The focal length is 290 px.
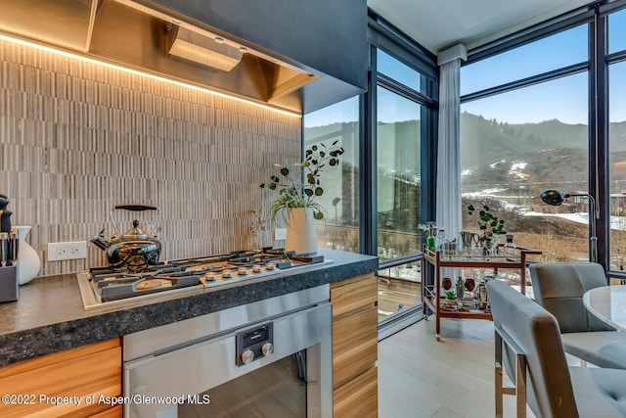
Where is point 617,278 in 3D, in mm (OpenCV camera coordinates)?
(2712, 618, 2584)

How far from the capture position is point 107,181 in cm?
135

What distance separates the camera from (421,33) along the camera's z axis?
3.06m

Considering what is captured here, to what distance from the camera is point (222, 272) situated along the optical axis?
46.6 inches

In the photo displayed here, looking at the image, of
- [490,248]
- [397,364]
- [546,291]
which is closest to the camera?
[546,291]

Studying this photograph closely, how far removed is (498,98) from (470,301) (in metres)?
2.29

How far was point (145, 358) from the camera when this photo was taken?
843mm

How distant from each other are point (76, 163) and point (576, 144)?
3948mm

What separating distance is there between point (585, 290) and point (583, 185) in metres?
1.50

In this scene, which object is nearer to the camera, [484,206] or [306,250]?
[306,250]

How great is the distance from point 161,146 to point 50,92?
460mm

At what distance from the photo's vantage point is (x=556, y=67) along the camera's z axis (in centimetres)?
292

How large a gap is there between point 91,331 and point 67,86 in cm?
110

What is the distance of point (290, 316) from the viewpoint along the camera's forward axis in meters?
1.19

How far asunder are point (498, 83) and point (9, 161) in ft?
13.5

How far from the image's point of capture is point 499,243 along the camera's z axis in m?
3.07

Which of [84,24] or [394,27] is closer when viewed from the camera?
[84,24]

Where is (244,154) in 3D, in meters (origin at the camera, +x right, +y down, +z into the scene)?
(-0.43, -0.34, 1.82)

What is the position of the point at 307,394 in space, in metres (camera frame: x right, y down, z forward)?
(-0.02, 0.84, 1.31)

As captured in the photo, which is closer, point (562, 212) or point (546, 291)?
point (546, 291)

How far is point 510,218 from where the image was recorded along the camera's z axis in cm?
322

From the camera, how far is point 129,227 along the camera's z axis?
1.41 metres

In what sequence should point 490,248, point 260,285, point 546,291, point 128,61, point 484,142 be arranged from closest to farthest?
point 260,285, point 128,61, point 546,291, point 490,248, point 484,142
